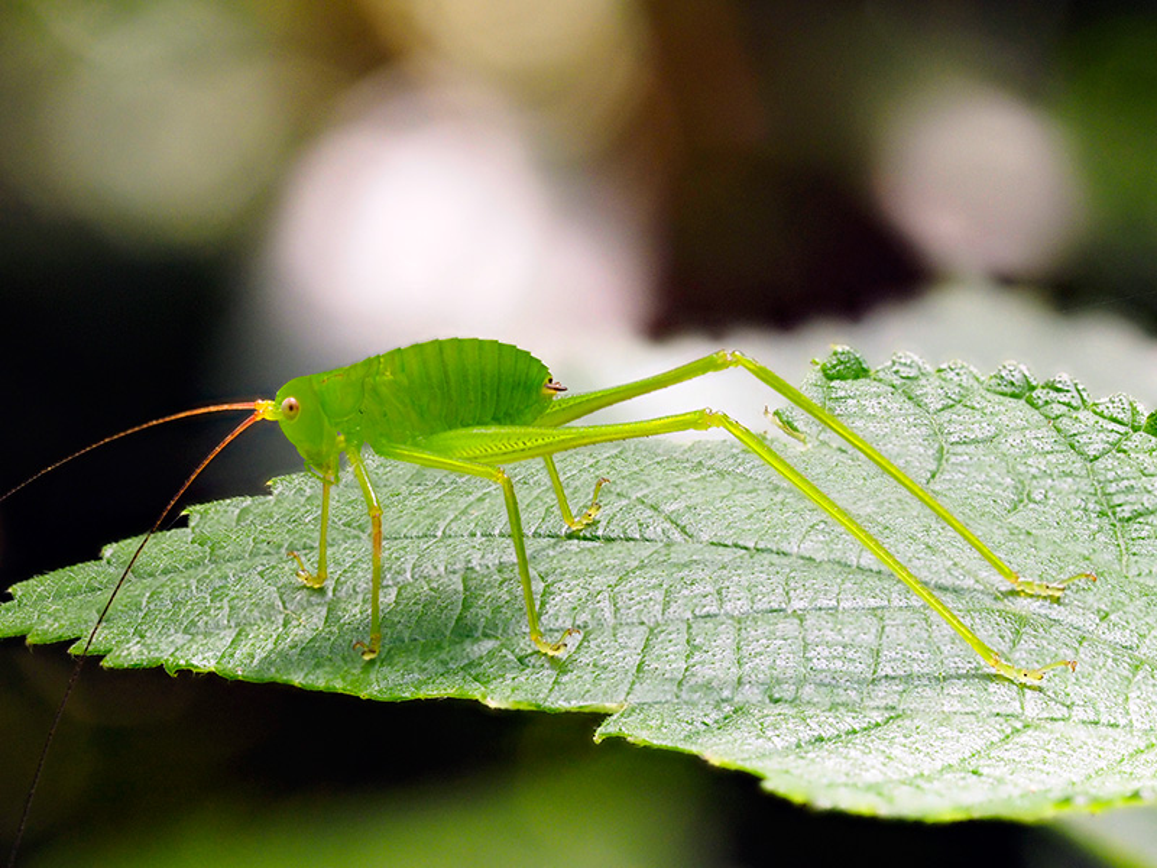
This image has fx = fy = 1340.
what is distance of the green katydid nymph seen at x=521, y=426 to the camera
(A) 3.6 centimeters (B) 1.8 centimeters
(A) 3.6 centimeters
